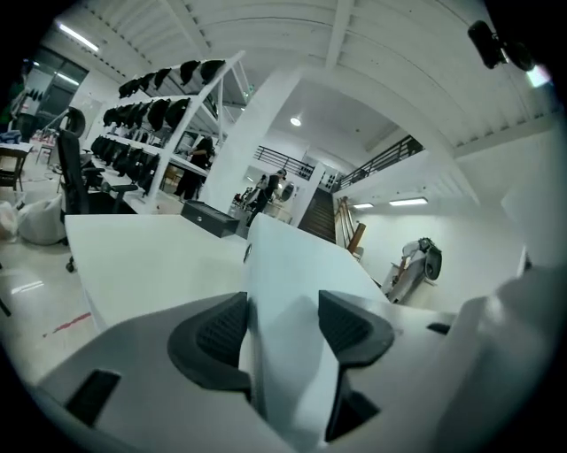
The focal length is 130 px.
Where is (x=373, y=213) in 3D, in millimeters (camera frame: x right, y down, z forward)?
(3412, -505, 4471)

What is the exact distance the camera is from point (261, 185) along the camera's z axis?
120.40 inches

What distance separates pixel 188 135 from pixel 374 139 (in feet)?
29.949

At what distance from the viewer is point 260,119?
1095 millimetres

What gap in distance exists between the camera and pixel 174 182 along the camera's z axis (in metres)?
4.233

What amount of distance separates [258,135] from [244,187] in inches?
244.08

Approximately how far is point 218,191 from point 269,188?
2.023 m

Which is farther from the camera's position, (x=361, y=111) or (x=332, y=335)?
(x=361, y=111)

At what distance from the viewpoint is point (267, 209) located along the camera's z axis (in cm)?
338.5

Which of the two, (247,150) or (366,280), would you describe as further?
(247,150)

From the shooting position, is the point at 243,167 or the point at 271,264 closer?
the point at 271,264

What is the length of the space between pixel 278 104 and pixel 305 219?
2323mm

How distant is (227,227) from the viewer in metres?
0.568

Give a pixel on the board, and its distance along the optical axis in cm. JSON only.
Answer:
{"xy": [288, 266], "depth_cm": 12.5}

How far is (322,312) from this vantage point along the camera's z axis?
0.089 m

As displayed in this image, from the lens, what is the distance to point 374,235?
4.011 meters

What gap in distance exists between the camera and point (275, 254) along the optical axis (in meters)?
0.131

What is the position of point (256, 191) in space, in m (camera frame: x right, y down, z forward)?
(-0.636, -0.855, 3.115)
